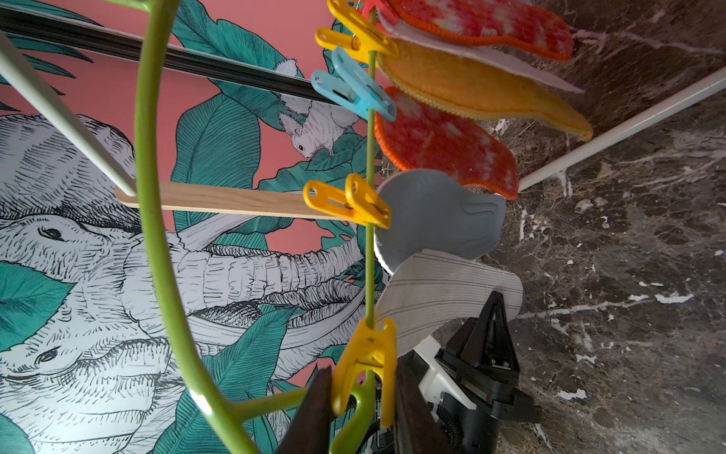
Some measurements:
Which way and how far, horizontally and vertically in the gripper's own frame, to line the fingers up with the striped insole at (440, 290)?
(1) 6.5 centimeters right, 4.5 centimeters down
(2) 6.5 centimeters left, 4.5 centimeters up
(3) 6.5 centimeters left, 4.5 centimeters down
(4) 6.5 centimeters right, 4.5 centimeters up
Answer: 1
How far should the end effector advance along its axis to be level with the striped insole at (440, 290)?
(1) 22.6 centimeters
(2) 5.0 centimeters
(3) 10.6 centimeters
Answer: 3
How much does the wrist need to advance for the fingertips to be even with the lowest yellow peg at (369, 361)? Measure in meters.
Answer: 0.011 meters.
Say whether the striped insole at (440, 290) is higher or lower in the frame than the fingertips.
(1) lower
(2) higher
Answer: 2
